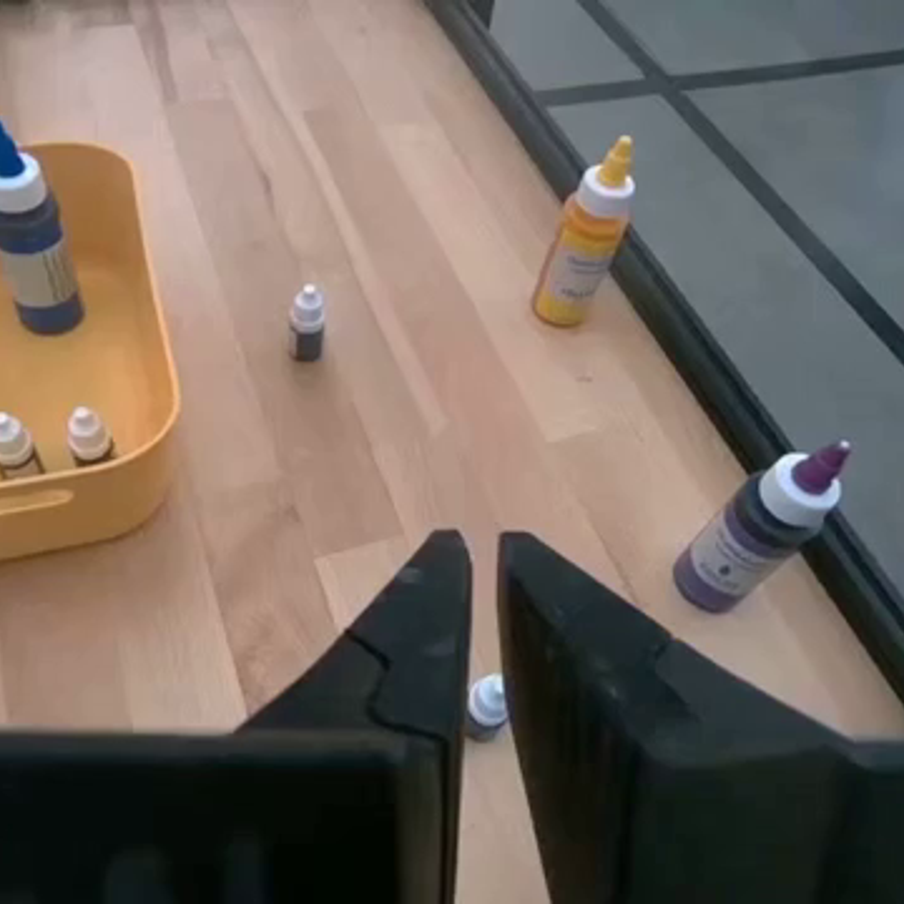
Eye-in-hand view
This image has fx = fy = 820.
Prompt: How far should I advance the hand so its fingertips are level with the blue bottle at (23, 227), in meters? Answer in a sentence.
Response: The approach-axis offset between the TCP and the blue bottle at (23, 227) is 0.300 meters.

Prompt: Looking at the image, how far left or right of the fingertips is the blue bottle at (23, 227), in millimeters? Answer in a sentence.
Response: With respect to the gripper tips, the lateral displacement of the blue bottle at (23, 227) is 184 millimeters to the left.

